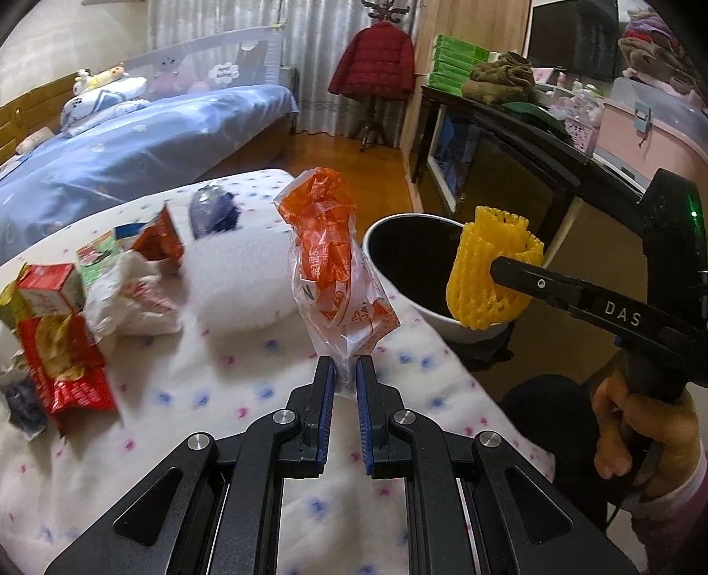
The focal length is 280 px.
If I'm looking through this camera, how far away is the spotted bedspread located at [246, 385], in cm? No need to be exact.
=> It's about 16 cm away.
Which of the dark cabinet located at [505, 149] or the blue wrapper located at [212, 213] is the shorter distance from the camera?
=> Should be the blue wrapper.
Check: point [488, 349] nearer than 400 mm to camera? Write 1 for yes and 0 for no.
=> 1
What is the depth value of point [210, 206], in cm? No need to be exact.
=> I'd estimate 23 cm.
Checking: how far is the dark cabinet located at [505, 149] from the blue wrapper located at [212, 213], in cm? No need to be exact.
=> They're about 51 cm apart.
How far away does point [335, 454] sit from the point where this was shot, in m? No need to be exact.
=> 0.14 m.
